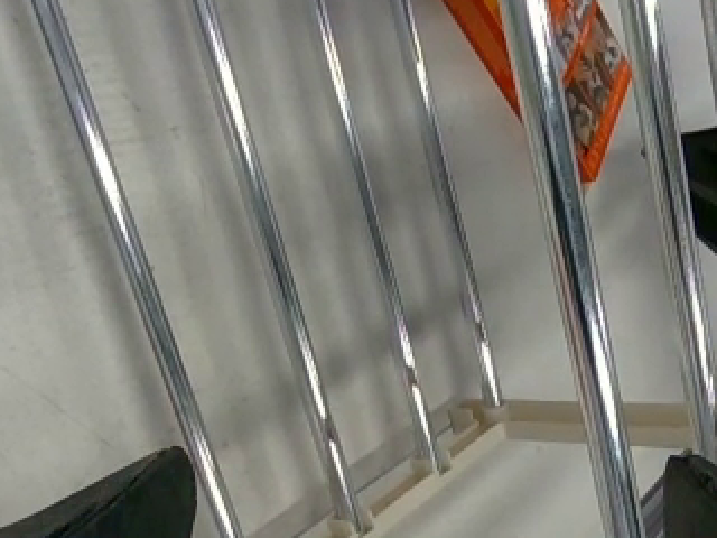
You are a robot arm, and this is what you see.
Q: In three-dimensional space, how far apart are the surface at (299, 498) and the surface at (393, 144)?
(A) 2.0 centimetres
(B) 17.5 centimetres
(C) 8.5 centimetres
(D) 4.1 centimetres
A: (B)
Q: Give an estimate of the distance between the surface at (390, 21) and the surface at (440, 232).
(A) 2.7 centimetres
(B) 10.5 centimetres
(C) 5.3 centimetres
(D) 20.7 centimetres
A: (B)
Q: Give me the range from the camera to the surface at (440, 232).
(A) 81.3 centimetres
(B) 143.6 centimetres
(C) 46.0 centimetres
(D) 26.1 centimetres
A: (C)
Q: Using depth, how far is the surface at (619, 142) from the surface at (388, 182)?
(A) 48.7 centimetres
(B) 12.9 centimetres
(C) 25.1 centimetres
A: (C)
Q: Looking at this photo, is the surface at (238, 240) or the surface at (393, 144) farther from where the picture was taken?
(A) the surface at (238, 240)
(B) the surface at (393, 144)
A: (B)
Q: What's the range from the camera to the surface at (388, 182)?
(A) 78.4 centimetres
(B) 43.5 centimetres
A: (B)
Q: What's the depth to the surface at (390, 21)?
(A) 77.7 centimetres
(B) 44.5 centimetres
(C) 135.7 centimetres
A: (B)
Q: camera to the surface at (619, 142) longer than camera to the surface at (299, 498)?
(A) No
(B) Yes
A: (B)
